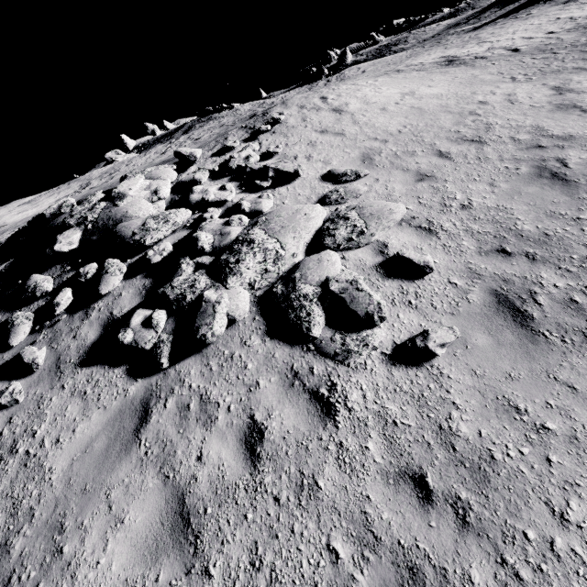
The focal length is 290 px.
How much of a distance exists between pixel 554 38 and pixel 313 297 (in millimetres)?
21465

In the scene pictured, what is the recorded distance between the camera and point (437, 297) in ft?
15.9

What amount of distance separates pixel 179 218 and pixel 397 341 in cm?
614

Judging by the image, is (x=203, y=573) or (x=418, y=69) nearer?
(x=203, y=573)

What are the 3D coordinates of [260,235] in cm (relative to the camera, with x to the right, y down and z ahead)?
(-69, -123, 622)

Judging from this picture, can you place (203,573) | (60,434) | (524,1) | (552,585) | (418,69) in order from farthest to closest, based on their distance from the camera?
(524,1) → (418,69) → (60,434) → (203,573) → (552,585)

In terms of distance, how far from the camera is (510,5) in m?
34.8

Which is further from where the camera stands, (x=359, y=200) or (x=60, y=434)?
(x=359, y=200)

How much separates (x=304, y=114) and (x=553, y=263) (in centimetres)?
1115

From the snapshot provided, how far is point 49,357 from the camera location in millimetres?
5961

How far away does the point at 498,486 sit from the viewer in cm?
299

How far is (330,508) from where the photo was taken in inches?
127

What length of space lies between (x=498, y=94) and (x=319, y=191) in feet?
26.3

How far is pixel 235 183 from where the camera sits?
893 centimetres

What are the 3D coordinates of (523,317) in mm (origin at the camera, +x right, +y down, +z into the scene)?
(3290, 348, 4203)

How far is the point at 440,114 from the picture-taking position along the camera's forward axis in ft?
32.2

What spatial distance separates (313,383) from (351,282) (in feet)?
5.99

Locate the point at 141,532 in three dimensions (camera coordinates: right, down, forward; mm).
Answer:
(-1809, 2848, 3498)

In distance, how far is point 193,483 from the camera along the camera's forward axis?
3.74 m

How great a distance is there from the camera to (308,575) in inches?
115

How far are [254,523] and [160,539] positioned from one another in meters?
1.14

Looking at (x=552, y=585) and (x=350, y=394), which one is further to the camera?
(x=350, y=394)

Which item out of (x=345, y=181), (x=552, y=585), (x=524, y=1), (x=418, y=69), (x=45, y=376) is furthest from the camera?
(x=524, y=1)
